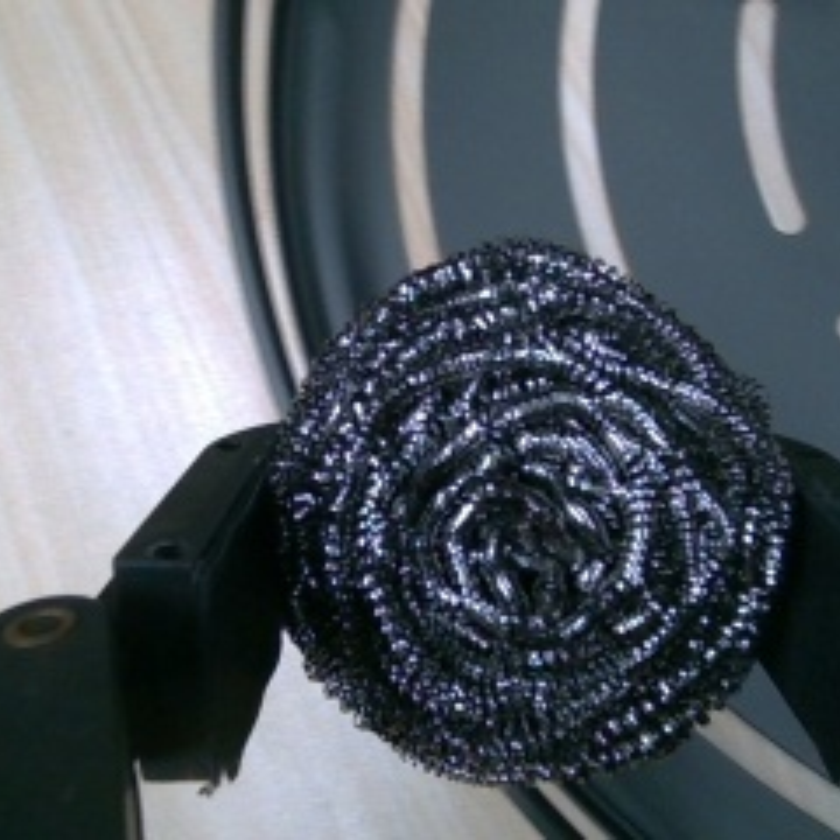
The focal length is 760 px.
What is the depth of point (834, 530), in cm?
7.2
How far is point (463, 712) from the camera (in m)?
0.065
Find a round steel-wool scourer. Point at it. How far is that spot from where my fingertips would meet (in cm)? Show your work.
Where the fingertips would meet: at (493, 463), depth ~ 11.2 cm
Round steel-wool scourer: at (530, 477), depth ~ 6.4 cm
Ahead = object depth - fingertip depth = 6.4 - 11.2 = -4.8 cm
Right of the fingertips ~ -0.1 cm
Down from the fingertips ~ -0.2 cm
Total distance = sqrt(ahead**2 + right**2 + down**2) = sqrt((-4.8)**2 + (-0.1)**2 + (-0.2)**2) = 4.8 cm
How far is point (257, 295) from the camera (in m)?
0.184
